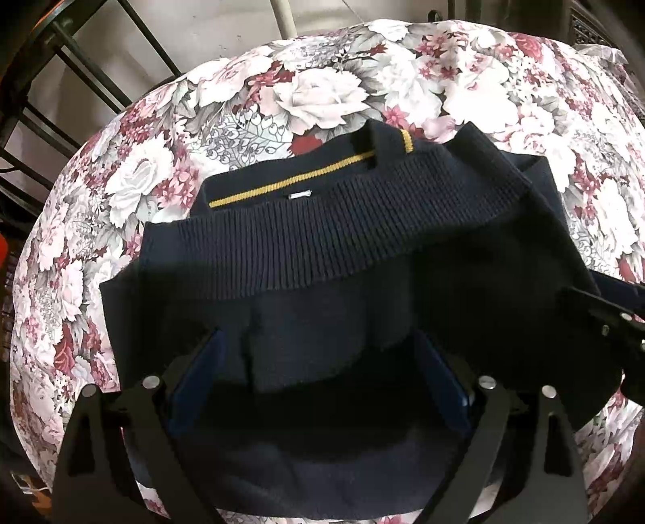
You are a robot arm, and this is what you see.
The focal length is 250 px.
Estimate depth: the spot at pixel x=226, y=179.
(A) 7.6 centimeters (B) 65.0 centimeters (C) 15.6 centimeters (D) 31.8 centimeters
(C)
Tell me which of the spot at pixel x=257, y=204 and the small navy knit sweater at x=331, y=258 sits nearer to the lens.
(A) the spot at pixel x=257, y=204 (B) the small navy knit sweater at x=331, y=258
(B)
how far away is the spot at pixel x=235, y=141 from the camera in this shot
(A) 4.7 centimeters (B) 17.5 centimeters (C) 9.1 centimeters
(B)
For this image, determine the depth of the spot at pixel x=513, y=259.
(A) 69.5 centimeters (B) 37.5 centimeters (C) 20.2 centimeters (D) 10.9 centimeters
(D)
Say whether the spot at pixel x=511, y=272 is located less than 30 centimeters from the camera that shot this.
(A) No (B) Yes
(B)
